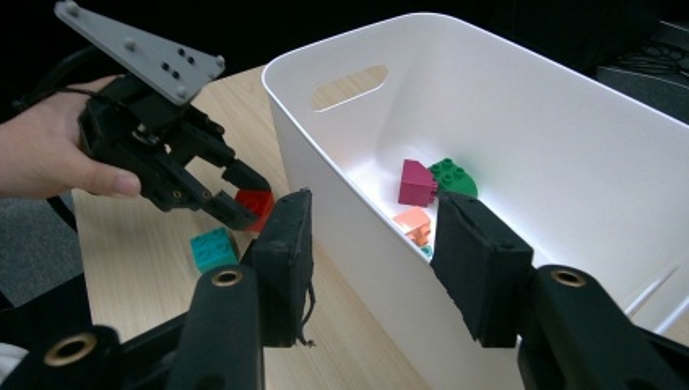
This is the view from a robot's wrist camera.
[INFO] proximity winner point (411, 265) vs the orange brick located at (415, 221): point (411, 265)
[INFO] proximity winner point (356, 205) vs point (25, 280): point (356, 205)
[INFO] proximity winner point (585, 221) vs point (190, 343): point (190, 343)
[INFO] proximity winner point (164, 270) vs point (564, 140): point (564, 140)
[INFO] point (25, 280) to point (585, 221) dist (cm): 129.6
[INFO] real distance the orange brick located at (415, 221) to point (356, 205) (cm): 12.7
